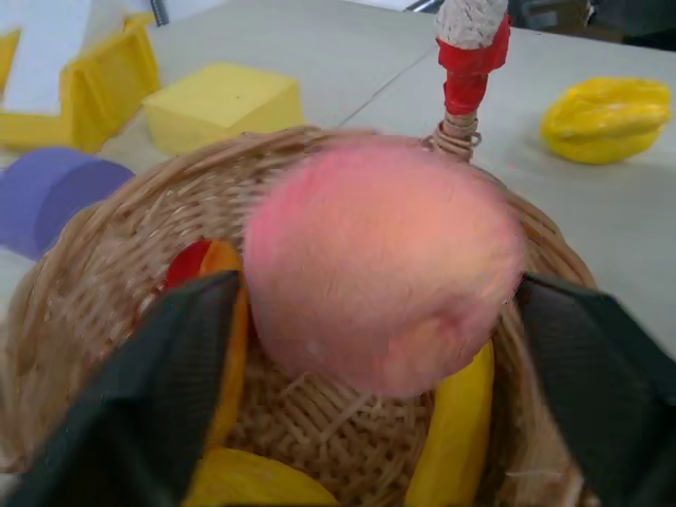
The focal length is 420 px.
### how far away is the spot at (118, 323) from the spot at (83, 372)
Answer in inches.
1.1

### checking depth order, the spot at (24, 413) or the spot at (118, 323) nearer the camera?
spot at (24, 413)

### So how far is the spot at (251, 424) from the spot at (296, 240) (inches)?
5.8

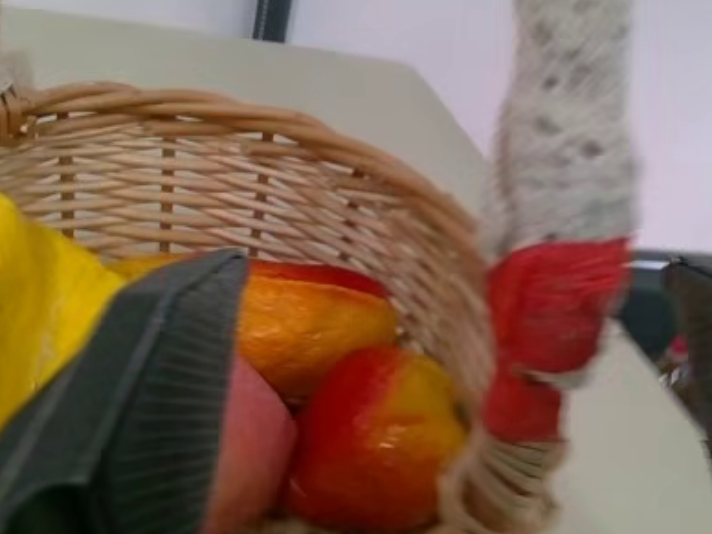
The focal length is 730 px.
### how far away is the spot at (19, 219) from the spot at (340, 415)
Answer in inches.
4.0

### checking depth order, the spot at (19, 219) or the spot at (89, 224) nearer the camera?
spot at (19, 219)

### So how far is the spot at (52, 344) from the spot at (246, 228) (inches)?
4.0

